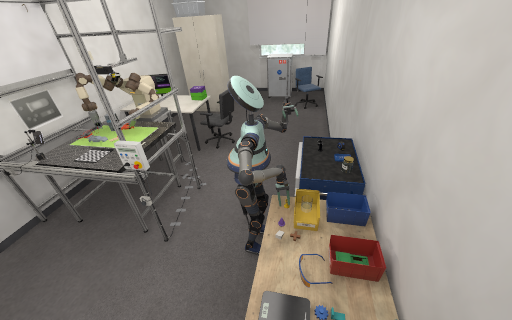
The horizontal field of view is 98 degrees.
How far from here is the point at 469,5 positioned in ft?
2.20

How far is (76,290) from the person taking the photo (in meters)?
2.04

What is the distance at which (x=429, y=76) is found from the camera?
863 millimetres

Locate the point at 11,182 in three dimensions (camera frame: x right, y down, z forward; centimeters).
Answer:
(-265.8, 24.5, 242.6)

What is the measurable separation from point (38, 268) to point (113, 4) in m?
3.84

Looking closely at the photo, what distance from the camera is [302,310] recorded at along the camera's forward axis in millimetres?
986

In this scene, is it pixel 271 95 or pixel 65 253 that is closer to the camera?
pixel 65 253

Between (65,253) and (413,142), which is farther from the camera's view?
(65,253)

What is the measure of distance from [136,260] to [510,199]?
8.764 ft

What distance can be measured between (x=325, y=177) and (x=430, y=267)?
3.092 ft

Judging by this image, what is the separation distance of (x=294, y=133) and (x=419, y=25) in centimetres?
339.8

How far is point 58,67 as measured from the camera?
2793 millimetres

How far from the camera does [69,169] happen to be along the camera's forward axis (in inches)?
82.25

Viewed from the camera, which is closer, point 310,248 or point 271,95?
point 310,248

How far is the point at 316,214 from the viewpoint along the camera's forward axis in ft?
4.78

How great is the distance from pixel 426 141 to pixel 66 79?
3.95 metres

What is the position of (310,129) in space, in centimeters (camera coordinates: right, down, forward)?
(109.2, -61.1, 447.3)

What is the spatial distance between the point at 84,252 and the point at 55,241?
0.46m

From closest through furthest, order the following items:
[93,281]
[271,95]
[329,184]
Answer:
[329,184] → [93,281] → [271,95]

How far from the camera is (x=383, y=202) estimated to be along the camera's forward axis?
4.084 ft

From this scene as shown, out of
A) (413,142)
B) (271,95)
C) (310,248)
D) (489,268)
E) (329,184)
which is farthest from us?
(271,95)

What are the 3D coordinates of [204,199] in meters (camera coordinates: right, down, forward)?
(-0.681, 0.522, 2.952)

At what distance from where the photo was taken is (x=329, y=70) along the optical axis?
504.4cm
